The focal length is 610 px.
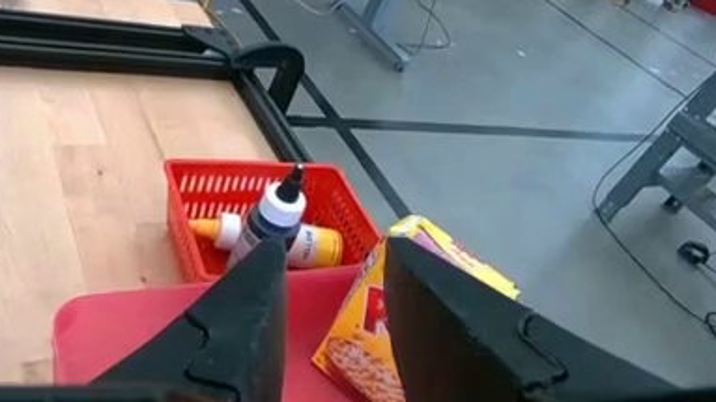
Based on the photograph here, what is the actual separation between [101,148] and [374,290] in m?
0.267

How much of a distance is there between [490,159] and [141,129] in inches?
88.20

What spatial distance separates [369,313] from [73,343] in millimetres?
171

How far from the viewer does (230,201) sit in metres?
0.465

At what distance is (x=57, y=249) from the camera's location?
0.393 meters

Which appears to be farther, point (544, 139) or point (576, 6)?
point (576, 6)

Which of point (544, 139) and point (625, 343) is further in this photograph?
point (544, 139)

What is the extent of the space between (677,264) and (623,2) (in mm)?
3937

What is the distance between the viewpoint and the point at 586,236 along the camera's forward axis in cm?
247.3

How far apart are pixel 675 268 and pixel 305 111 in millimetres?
1564

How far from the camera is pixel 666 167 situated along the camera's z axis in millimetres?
2687

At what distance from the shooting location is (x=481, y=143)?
8.890 feet

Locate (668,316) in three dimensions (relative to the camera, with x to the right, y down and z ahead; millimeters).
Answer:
(1047, 391, 2269)

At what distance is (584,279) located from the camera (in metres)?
2.239

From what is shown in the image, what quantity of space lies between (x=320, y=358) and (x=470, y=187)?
202.5 centimetres

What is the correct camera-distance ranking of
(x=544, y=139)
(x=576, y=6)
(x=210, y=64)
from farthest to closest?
1. (x=576, y=6)
2. (x=544, y=139)
3. (x=210, y=64)

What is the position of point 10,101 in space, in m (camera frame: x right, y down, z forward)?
(-0.295, -0.083, 0.475)

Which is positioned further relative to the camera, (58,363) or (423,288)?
(58,363)

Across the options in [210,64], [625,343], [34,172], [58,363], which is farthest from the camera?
[625,343]

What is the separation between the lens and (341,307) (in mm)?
395

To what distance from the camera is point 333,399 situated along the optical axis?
0.407 m

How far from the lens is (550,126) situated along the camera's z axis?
316.5cm

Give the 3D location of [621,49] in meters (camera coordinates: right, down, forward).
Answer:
(1.930, -1.132, 4.727)
